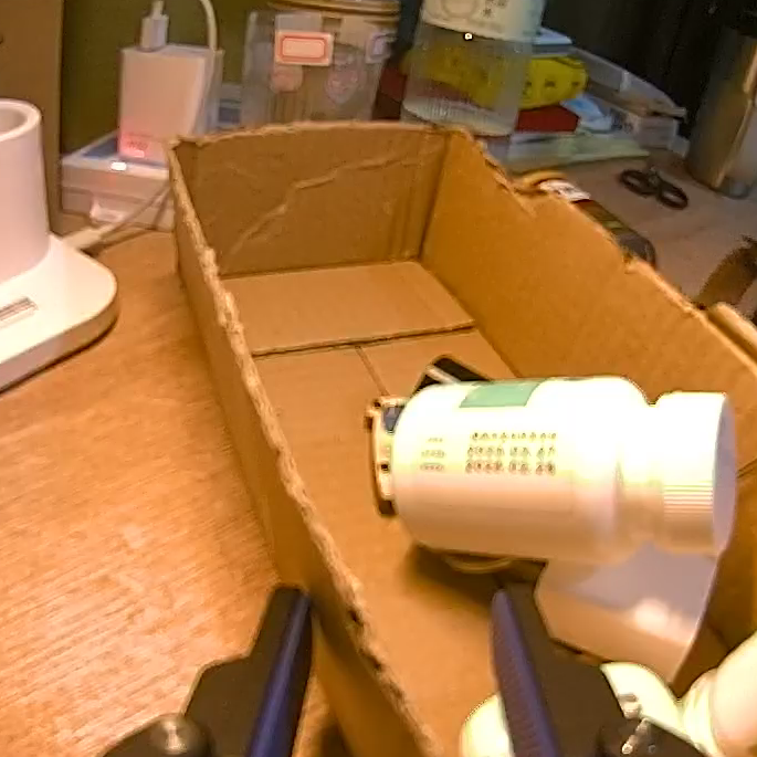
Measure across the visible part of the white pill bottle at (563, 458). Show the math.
Real size: about 4.0 cm
Opposite edges: (563, 379), (563, 559)
Size in pixels = 559 - 379 = 180 px
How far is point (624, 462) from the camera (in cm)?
13.3
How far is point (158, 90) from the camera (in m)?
0.27
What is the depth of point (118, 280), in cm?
26.0
